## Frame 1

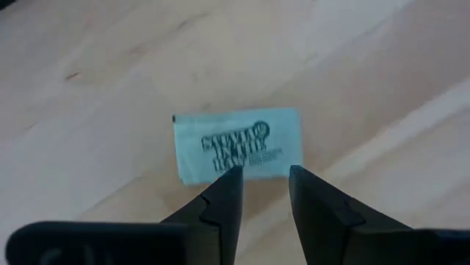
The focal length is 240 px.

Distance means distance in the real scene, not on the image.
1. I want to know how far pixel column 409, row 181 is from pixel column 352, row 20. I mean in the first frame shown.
8.7 centimeters
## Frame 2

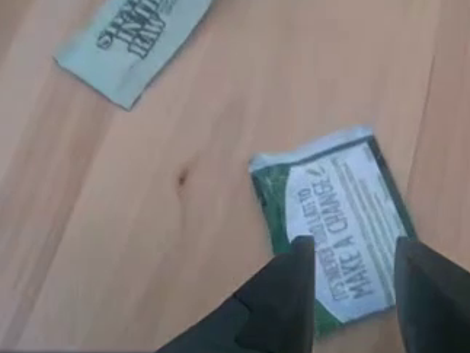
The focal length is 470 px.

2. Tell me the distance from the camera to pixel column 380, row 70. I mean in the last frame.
14.0 centimeters
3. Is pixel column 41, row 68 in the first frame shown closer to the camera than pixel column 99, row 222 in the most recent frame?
Yes
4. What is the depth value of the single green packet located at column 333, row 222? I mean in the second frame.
12.4 centimeters
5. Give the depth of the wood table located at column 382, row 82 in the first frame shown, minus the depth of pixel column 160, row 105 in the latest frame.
-3.3 centimeters
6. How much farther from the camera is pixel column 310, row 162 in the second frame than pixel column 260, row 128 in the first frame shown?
2.3 centimeters
